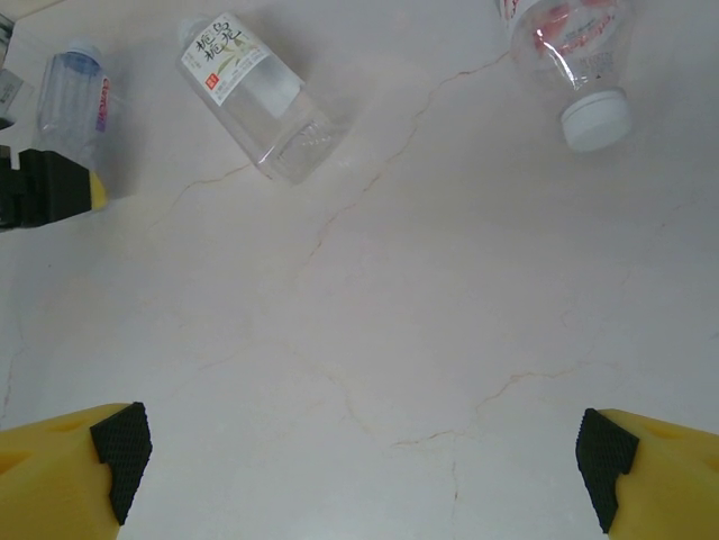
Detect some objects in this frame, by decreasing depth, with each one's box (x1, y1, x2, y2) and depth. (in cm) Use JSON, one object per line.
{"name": "clear plastic bottle", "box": [34, 40, 110, 171], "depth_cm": 42.9}
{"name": "clear plastic bottle", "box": [178, 12, 339, 183], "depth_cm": 32.1}
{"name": "clear plastic bottle", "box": [498, 0, 635, 152], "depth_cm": 23.3}

